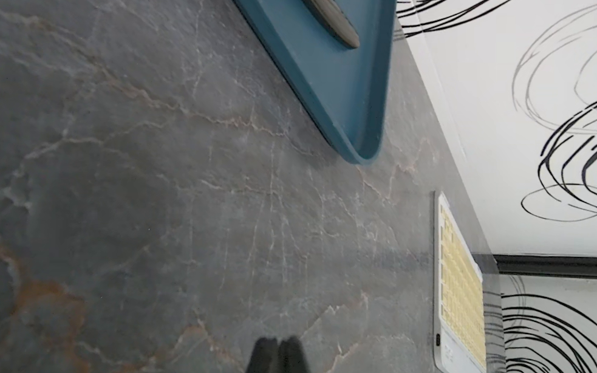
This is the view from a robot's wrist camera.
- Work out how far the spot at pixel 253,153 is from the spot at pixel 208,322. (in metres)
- Looks like 0.056 m.
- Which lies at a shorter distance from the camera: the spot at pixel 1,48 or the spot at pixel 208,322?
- It looks like the spot at pixel 1,48 is nearer.
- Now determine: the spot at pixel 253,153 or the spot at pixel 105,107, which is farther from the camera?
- The spot at pixel 253,153 sits farther back.
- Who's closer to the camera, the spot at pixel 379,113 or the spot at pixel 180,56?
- It looks like the spot at pixel 180,56 is nearer.
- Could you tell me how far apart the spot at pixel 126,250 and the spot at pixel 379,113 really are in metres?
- Roughly 0.177 m.
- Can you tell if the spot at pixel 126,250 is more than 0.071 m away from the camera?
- yes
